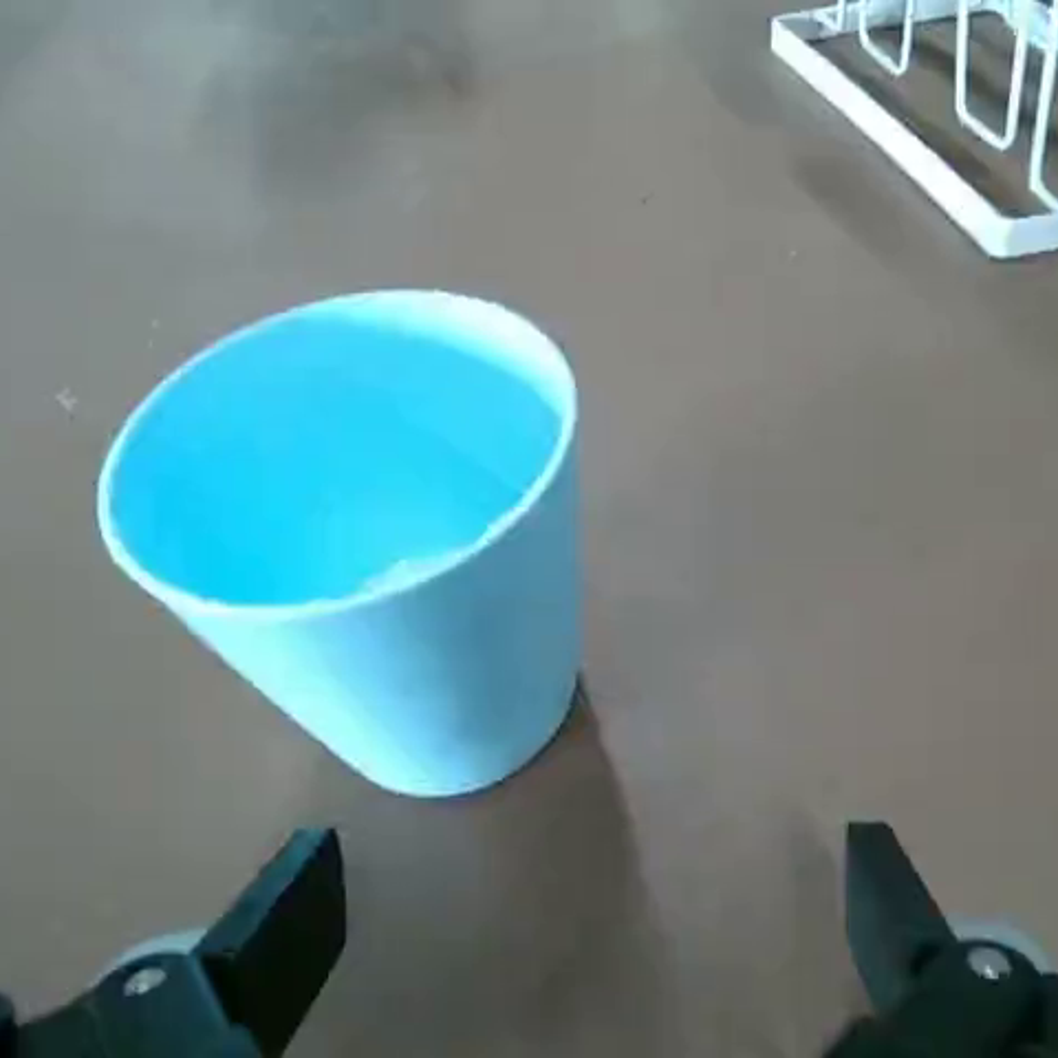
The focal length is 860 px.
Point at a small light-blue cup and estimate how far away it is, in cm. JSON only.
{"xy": [362, 552], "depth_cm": 19.7}
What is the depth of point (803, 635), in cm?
20.7
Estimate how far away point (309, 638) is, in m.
0.120
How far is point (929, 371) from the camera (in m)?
0.269
